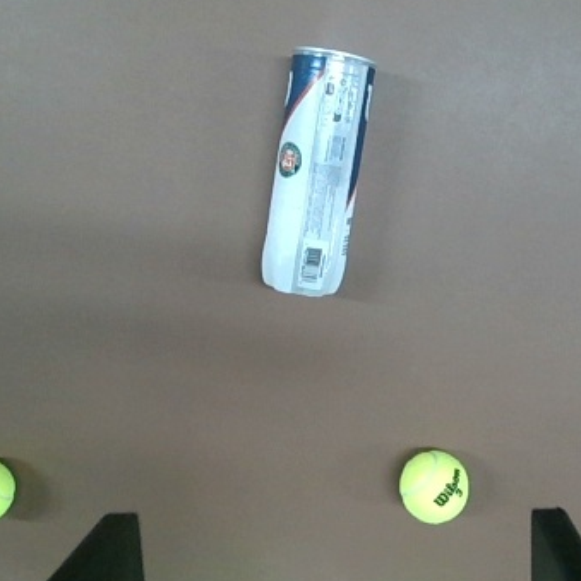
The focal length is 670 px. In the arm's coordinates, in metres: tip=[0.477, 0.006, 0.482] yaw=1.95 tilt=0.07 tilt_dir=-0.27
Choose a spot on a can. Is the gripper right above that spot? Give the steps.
Can: at (329, 91)
Where the gripper would land: (385, 253)
Gap right in the image ≈ -0.044 m
Gap up in the image ≈ 0.147 m
Image right, in the arm's axes = (cos(yaw), sin(yaw)) = (cos(1.95), sin(1.95)) = (-0.370, 0.929)
Image up, in the arm's axes = (-sin(yaw), cos(yaw)) = (-0.929, -0.370)
Move = gap right × image right + gap up × image up = -0.044 × (-0.370, 0.929) + 0.147 × (-0.929, -0.370) = (-0.120, -0.095) m
New position = tip + move = (0.477, 0.006) + (-0.120, -0.095) = (0.357, -0.089) m
Distance to move = √((-0.120)² + (-0.095)²) = 0.153 m
Lined up (within 0.02 m)? 0.153 ≥ 0.02, so no
